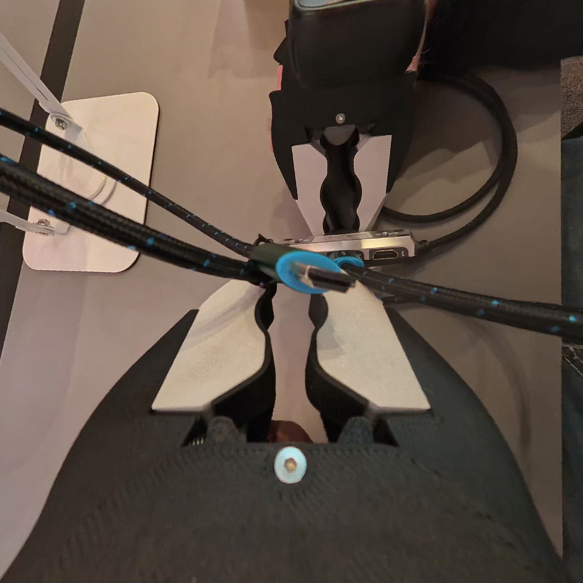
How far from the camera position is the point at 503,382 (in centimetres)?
21.5

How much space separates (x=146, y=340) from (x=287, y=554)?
289 millimetres

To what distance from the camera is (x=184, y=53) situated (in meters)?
0.314

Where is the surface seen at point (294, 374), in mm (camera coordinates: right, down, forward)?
(3, 78, 249)

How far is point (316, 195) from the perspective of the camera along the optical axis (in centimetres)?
20.2

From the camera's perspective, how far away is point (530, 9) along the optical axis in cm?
18.4

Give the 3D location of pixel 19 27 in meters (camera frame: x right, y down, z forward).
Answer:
(-0.407, -0.395, 0.378)

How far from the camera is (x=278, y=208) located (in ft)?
0.885

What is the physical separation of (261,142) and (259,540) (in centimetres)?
31.6

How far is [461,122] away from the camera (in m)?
0.242

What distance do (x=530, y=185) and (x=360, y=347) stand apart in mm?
264

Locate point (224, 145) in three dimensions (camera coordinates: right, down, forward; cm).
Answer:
(-7.6, -16.6, 29.0)

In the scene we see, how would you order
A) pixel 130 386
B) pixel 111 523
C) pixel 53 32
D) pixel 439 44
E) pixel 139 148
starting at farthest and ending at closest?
pixel 53 32 → pixel 139 148 → pixel 439 44 → pixel 130 386 → pixel 111 523

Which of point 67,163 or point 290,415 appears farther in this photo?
point 67,163

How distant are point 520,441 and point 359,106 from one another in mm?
276

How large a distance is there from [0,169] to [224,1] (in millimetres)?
427

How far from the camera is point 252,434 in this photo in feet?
0.789

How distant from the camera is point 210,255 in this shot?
0.078 m

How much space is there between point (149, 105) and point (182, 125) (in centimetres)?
5.5

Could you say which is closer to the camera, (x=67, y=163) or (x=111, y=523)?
(x=111, y=523)

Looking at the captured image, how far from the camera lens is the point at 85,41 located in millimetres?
348

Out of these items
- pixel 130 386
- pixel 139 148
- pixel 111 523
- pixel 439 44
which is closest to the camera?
pixel 111 523

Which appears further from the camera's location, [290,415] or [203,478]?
[290,415]
